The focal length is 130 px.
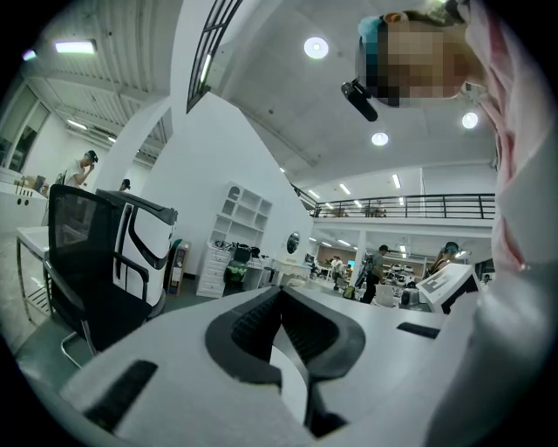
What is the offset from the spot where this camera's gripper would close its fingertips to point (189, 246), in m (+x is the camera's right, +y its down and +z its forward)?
(-1.300, 0.296, 1.579)

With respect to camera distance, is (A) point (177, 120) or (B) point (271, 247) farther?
(B) point (271, 247)

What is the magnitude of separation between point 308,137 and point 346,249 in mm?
5741

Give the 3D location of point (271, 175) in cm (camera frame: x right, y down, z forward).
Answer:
(-14.9, -106.7, 283.3)

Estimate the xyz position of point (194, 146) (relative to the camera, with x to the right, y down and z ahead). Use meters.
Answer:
(-1.471, -1.352, 1.896)

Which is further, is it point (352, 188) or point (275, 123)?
point (352, 188)

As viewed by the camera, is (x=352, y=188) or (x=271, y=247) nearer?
(x=271, y=247)

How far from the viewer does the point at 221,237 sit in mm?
2108

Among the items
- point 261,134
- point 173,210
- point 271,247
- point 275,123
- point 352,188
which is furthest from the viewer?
point 352,188

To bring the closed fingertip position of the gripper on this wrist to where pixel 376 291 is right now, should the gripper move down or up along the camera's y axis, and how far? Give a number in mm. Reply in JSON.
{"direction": "down", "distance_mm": 1171}

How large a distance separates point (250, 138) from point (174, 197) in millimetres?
1912

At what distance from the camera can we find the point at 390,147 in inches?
149.73

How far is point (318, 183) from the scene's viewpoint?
6.434 metres

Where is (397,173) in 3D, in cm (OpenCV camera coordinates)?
(489.8, -203.9, 412.0)

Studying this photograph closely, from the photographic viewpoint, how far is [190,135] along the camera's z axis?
72.09 inches

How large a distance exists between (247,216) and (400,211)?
5117mm

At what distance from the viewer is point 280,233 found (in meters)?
3.021

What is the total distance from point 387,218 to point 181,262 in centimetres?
504.0

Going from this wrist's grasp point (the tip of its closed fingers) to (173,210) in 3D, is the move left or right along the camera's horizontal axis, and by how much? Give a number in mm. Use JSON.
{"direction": "left", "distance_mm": 936}

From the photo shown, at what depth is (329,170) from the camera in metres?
6.121

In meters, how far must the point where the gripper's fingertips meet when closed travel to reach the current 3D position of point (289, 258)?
3.215

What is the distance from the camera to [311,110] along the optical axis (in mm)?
3931

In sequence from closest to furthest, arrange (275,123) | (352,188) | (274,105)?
(274,105)
(275,123)
(352,188)

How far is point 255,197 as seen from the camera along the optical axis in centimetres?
248.6

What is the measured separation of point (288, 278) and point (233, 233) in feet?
5.095

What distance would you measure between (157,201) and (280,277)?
2630mm

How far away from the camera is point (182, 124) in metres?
1.717
